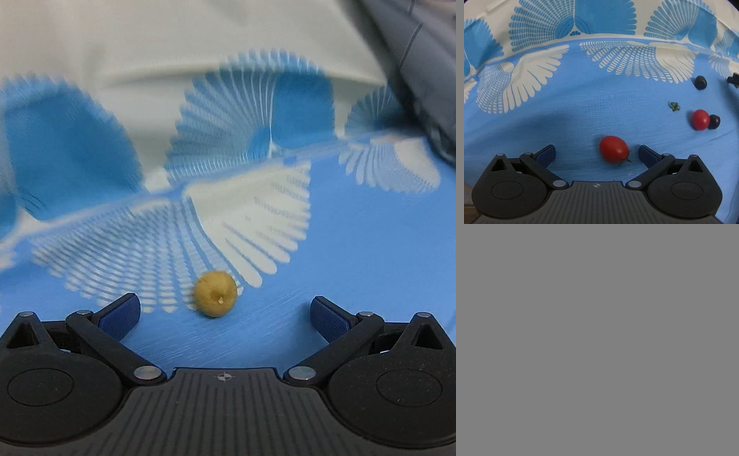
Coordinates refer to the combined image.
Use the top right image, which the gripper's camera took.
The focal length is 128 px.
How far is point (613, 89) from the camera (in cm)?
18.4
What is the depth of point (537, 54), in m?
0.22
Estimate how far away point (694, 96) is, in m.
0.17
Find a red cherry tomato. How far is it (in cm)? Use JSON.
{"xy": [613, 149], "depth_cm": 12.8}
